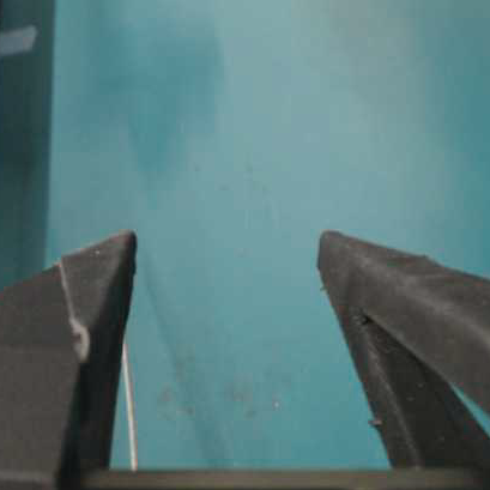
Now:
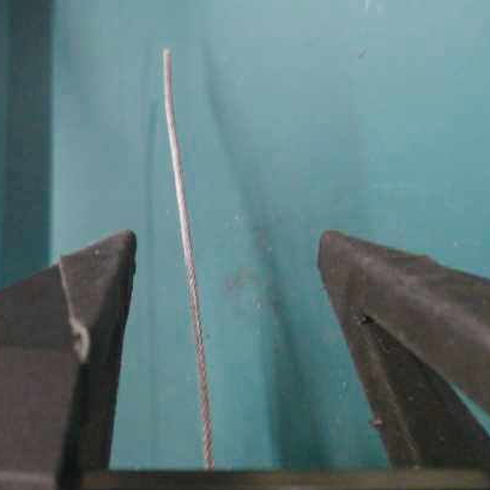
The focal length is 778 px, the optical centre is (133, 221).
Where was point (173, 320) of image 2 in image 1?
[121, 423]
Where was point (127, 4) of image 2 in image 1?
[94, 226]
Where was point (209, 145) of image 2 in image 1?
[146, 312]
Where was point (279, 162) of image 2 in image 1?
[191, 321]
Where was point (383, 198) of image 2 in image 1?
[259, 342]
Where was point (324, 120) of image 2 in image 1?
[220, 295]
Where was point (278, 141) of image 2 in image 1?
[191, 309]
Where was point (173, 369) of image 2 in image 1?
[121, 456]
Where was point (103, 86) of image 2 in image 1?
hidden
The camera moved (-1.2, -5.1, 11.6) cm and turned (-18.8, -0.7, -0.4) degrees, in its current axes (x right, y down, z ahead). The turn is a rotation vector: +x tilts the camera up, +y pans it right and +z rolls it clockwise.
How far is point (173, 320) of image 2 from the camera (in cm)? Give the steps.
Same point in image 1: (121, 423)
Lens distortion: small
Corrected for the turn = (121, 423) rotated by (18.8, 0.7, 0.4) degrees = (130, 163)
Parallax in y = 163 - 320 = -157 px
Pixels from centre = 163 - 221 = -58 px
Depth = (focal length * move down - pixels from centre * move ahead) / parallax = (778 * (-5.1) - (-58) * 11.6) / (-157) = (-3967.8 - (-672.8)) / (-157) = -3295 / (-157) = 21.0 cm
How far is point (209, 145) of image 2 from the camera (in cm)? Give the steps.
Same point in image 1: (146, 312)
Lens distortion: small
Corrected for the turn = (146, 312) rotated by (18.8, 0.7, 0.4) degrees = (156, 54)
Parallax in y = 54 - 145 = -91 px
Pixels from centre = 54 - 221 = -167 px
Depth = (focal length * move down - pixels from centre * move ahead) / parallax = (778 * (-5.1) - (-167) * 11.6) / (-91) = (-3967.8 - (-1937.2)) / (-91) = -2030.6 / (-91) = 22.3 cm
